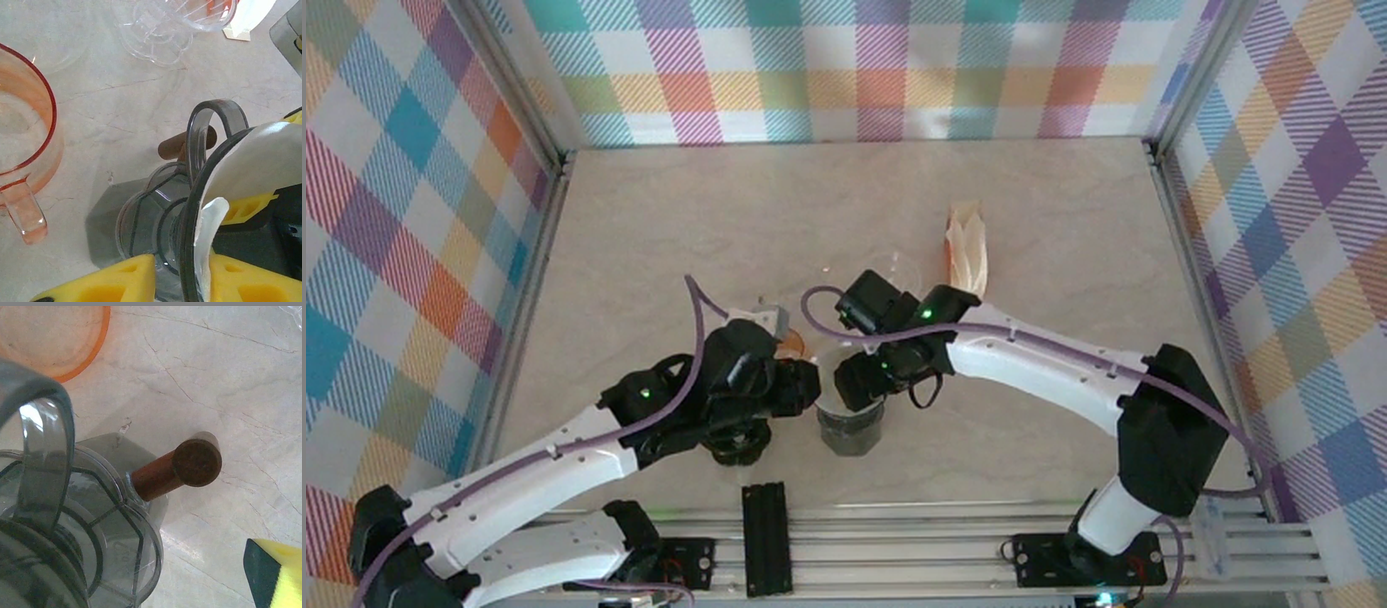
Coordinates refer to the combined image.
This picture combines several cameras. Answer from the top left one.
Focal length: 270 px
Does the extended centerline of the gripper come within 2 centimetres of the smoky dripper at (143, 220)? No.
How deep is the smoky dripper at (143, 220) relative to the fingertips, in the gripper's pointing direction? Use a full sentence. The forward distance from the fingertips along the gripper's axis to the smoky dripper at (143, 220) is 65 millimetres.
